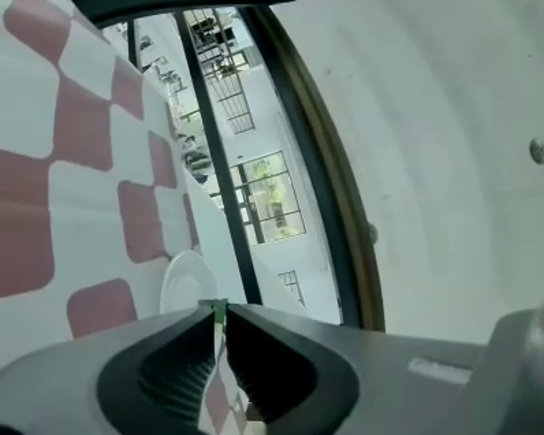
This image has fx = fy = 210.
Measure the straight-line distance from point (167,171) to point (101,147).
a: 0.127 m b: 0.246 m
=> a: 0.127 m
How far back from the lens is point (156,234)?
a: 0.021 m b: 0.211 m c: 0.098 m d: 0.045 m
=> b: 0.211 m
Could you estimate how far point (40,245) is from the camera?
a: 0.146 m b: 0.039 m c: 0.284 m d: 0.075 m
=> d: 0.075 m
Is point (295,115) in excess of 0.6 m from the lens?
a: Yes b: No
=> b: No
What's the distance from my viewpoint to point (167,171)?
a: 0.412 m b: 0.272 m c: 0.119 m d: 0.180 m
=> b: 0.272 m
